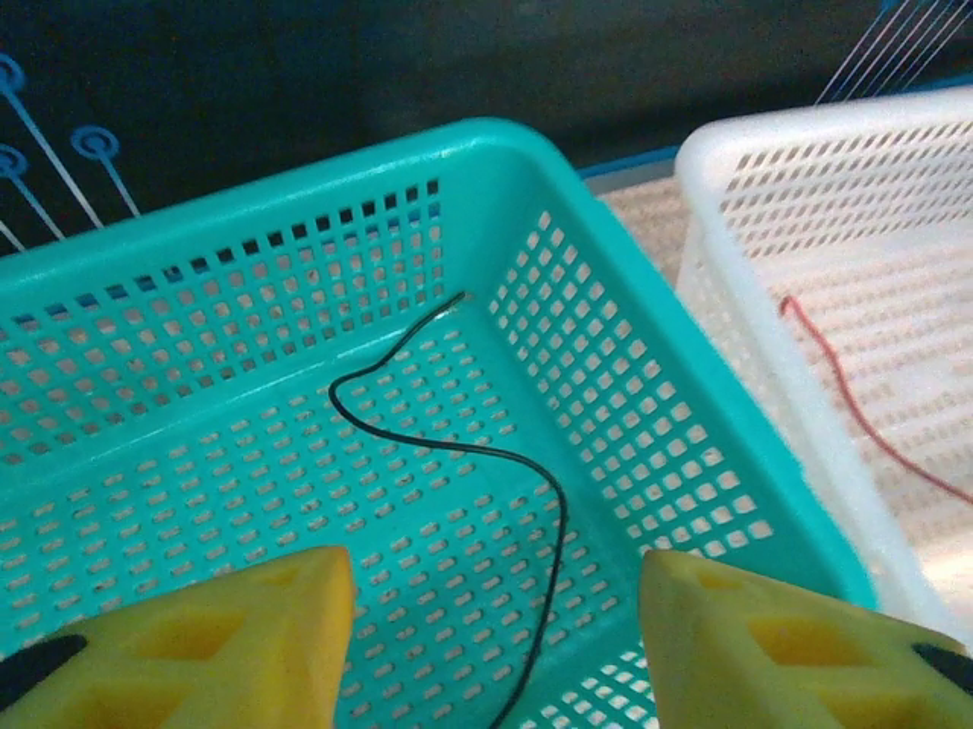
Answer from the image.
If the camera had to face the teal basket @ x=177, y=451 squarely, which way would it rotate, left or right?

left

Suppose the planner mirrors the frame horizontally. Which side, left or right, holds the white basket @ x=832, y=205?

left

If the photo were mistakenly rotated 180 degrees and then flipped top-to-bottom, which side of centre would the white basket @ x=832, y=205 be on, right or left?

left

